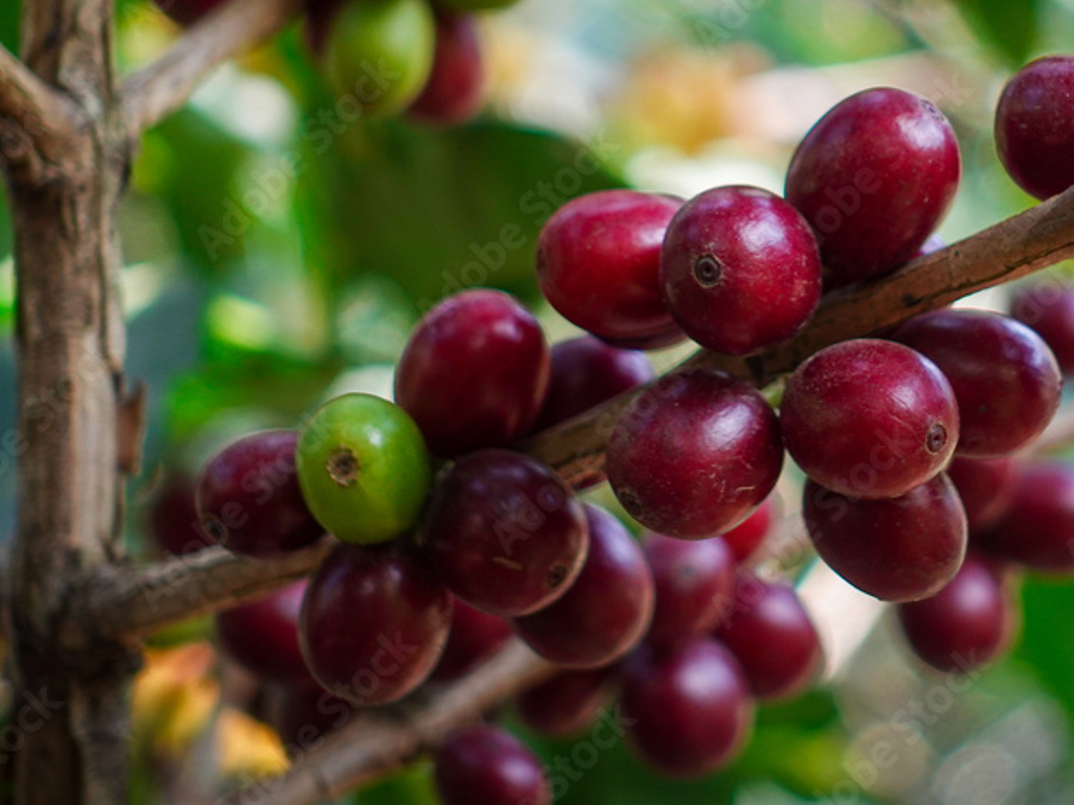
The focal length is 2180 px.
> Is the spot at pixel (852, 166) less than 80 mm away from where the picture was taken? Write 1 for yes and 0 for no.
0
> Is the ripe coffee cherry at pixel (874, 180) or is the small twig at pixel (213, 44) the farther one from the camera?
The small twig
> For this image, determine the depth of the spot at pixel (1066, 626). Use millimetres.
About 269 mm
> The small twig at pixel (213, 44) is how far from the ripe coffee cherry at pixel (874, 180) in millimetres?
About 70 mm
> I need the actual distance from the spot at pixel (1043, 503) to the spot at pixel (852, 166), not the on-screen one. Use millimetres.
About 67 mm
> Camera-to-spot at pixel (814, 437) range in millimetres?
About 145 mm
> Range to the spot at pixel (1043, 503) in millimetres?
About 206 mm
